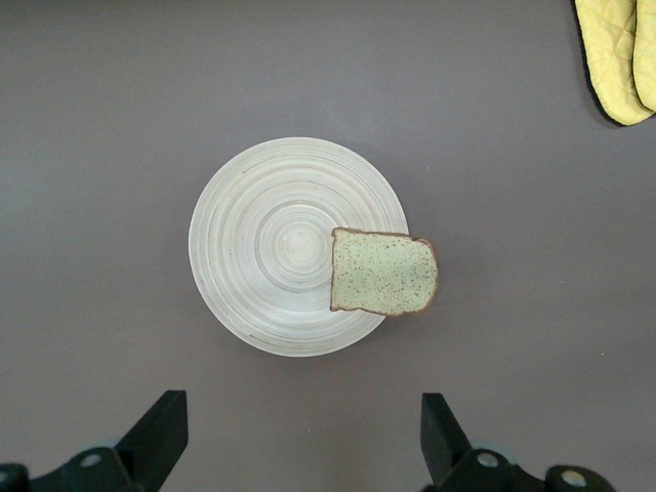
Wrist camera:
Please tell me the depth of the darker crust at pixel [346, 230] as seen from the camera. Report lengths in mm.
approx. 543 millimetres

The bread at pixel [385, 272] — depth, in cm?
approx. 52.3 centimetres

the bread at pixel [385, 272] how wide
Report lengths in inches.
approx. 5.4 inches

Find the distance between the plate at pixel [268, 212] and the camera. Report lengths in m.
approx. 0.556 metres

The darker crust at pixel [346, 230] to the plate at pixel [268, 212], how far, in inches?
approx. 4.5 inches

